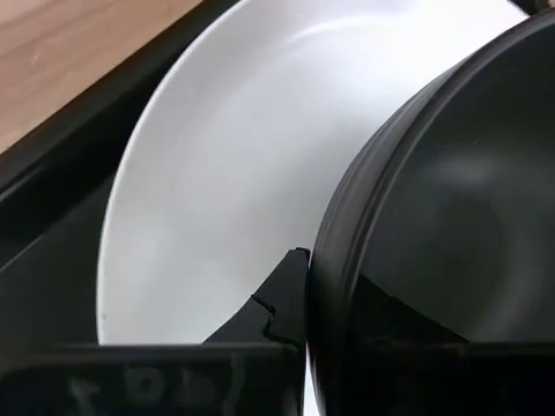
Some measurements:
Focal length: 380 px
> Work out how far the plate at column 228, row 173 is from pixel column 371, row 197. I need it in meters.
approx 0.076 meters
> Please estimate how far pixel column 457, row 130 lies from pixel column 272, row 143. I need it in meters.
Close to 0.066 meters.
> Let me know the depth of the plate at column 228, row 173. I need it in meters.
Roughly 0.141 meters from the viewpoint.
> what is the distance from camera to pixel column 549, row 150 minus the distance to pixel column 426, row 334
I need it in meters.
About 0.071 meters further away.
> Tell me the distance from the viewpoint to pixel column 371, row 197. I need it in meters.
0.076 meters.
> Give me the depth of pixel column 319, row 299. I need it in meters.
Approximately 0.084 meters.
> Please tell me the depth of pixel column 423, row 247 as seen from the camera. I need it in meters.
0.132 meters or so.
